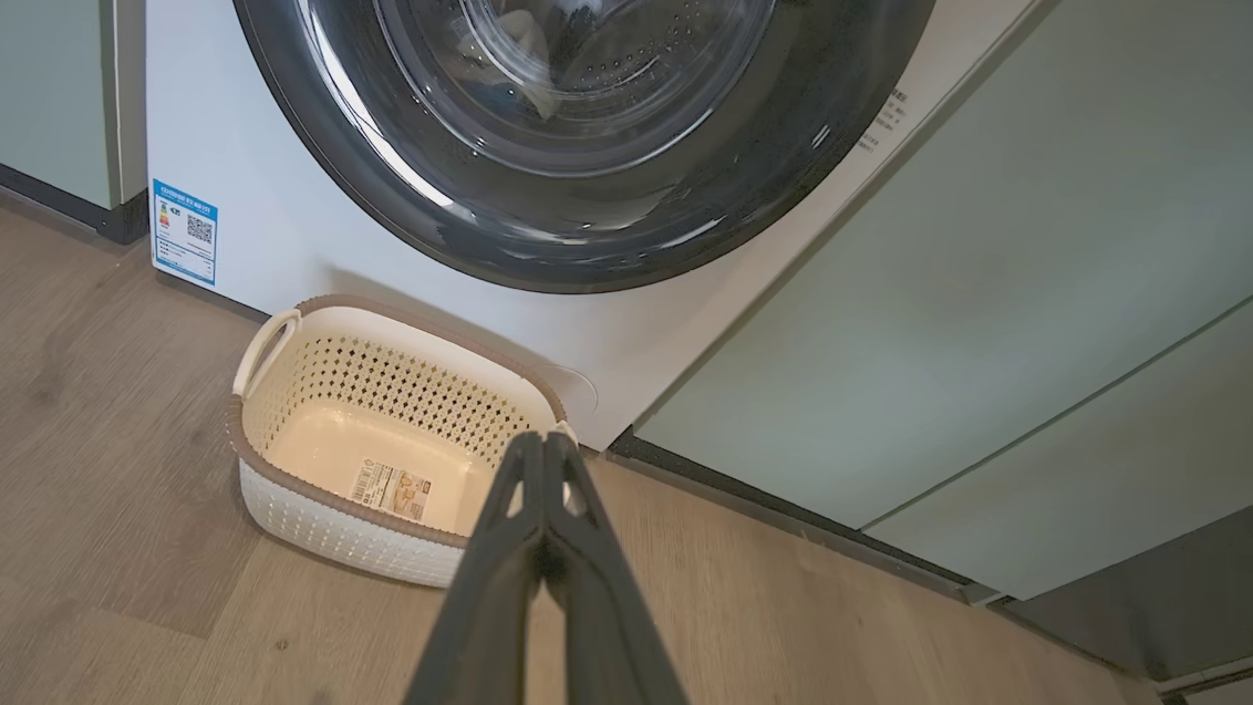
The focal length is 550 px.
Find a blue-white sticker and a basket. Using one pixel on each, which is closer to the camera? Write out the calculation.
Blue-white sticker: pixel (186, 217), depth ≈ 55.5 cm
Basket: pixel (383, 408), depth ≈ 63.8 cm
Comparison: 55.5 < 63.8
Answer: blue-white sticker
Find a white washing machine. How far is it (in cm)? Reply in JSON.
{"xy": [540, 162], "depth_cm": 48.0}
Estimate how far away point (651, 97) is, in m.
0.44
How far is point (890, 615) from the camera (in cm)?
86.3
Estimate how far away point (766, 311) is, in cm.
56.7
